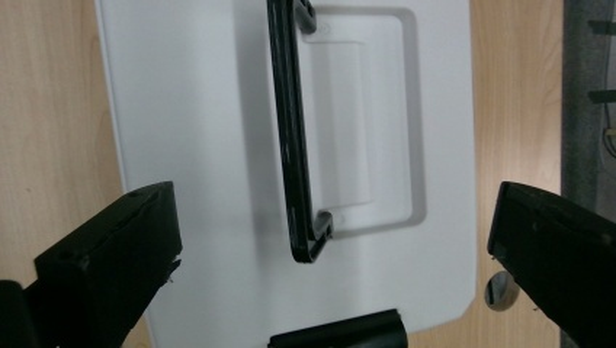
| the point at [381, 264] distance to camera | 16.3 centimeters |
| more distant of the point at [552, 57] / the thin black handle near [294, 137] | the point at [552, 57] |
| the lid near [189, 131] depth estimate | 13.5 centimeters |
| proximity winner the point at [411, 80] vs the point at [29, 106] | the point at [411, 80] |
